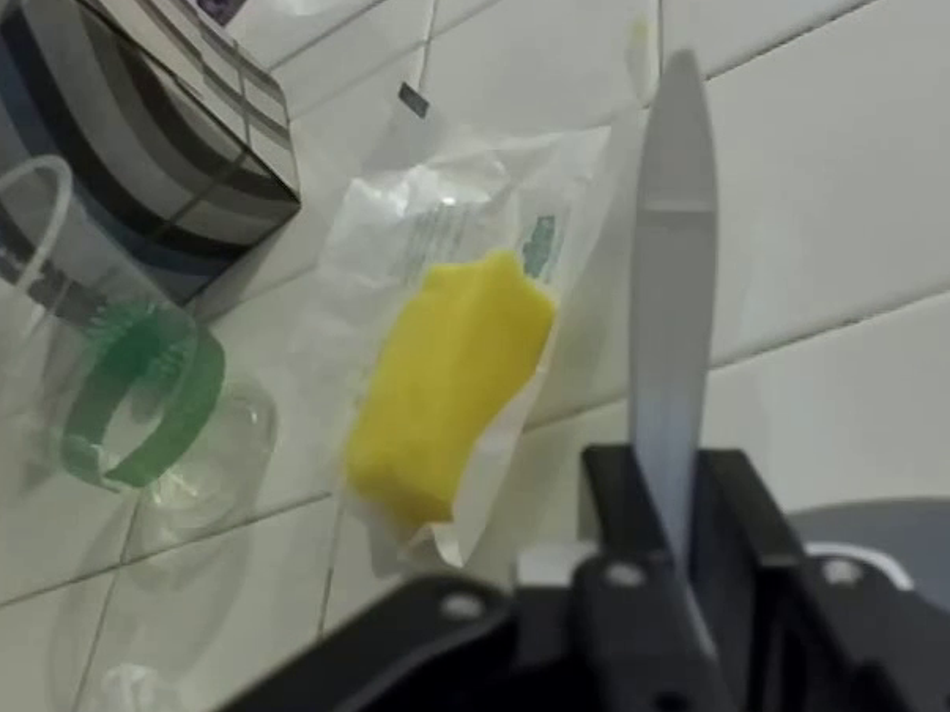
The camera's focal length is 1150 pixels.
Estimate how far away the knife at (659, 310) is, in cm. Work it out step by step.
Actual size ≈ 1.2 cm
Endpoints: (629, 310), (712, 312)
Size in the image = √((712 − 629)² + (312 − 310)²) = 83 px
Distance = focal length × actual size / size in the image = 1150 × 1.2 / 83 = 16.6 cm
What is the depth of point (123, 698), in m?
0.371
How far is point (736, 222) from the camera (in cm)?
32.0
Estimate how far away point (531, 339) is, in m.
0.311
